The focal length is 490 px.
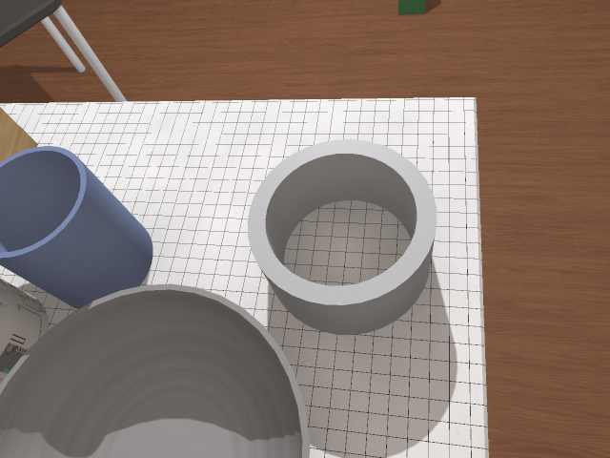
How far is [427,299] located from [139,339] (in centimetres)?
15.7

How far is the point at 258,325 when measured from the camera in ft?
0.733

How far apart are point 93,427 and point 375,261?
0.175 metres

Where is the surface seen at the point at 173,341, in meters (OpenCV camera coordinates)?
(-0.070, 0.060, 0.260)

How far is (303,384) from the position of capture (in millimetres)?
254

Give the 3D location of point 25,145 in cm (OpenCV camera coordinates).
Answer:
(-20.5, -6.1, 35.7)

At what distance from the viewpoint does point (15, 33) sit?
1163 mm

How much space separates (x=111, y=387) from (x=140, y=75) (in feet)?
5.307

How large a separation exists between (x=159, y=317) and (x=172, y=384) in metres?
0.037

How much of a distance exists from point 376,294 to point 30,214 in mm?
207

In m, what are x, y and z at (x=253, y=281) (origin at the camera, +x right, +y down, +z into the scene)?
(-0.031, 0.031, 0.287)

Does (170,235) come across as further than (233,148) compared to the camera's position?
No

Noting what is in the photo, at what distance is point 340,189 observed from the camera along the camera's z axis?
0.292m

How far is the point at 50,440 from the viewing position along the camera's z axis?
244 millimetres

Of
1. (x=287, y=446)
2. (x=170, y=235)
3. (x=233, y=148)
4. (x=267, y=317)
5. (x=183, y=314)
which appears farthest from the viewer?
(x=233, y=148)

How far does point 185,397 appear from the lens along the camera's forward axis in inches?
10.12

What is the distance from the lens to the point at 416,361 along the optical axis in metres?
0.251

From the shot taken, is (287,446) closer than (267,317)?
Yes

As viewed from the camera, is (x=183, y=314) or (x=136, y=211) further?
(x=136, y=211)

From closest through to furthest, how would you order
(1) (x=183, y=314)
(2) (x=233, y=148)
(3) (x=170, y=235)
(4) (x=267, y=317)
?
(1) (x=183, y=314) < (4) (x=267, y=317) < (3) (x=170, y=235) < (2) (x=233, y=148)

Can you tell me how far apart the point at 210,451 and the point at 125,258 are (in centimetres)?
11.5

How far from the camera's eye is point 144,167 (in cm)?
34.3

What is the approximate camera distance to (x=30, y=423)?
24.0cm
